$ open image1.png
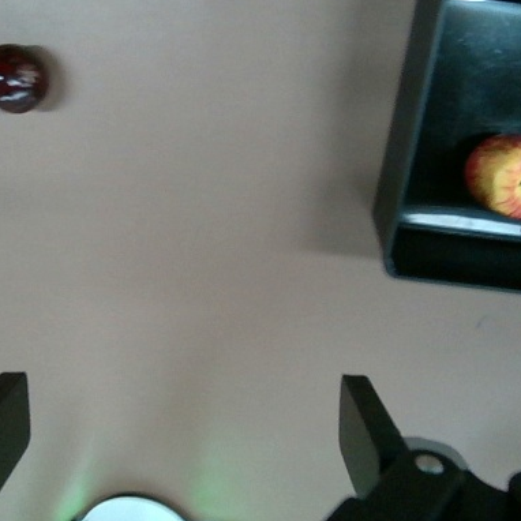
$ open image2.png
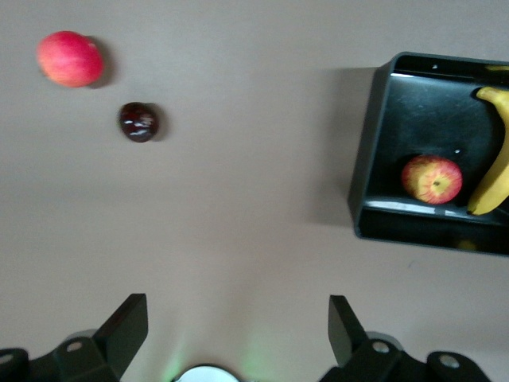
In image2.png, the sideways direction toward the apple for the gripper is right.
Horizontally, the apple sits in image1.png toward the right.
